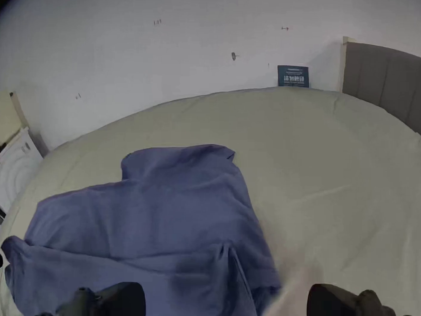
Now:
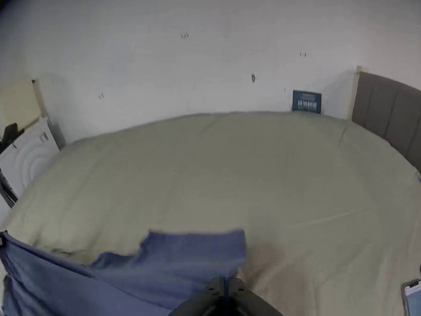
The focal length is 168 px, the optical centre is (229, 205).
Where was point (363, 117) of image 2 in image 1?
[355, 87]
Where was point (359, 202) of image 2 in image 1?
[368, 166]
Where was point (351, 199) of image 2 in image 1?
[358, 164]
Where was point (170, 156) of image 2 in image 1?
[148, 142]
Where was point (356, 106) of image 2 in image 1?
[346, 77]
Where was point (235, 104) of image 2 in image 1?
[217, 86]
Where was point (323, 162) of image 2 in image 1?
[320, 128]
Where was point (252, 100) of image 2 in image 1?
[234, 79]
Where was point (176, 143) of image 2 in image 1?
[155, 128]
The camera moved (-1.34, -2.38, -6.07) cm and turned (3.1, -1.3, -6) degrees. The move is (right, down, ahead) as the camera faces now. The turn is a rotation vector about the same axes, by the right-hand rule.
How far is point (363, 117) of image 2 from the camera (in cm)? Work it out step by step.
Match in image 1: (355, 87)
Lens distortion: too large to triangulate
Depth by eye ≈ 59.3 cm
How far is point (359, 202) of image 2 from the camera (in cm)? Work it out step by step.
Match in image 1: (368, 166)
Lens distortion: too large to triangulate
Depth by eye ≈ 29.5 cm
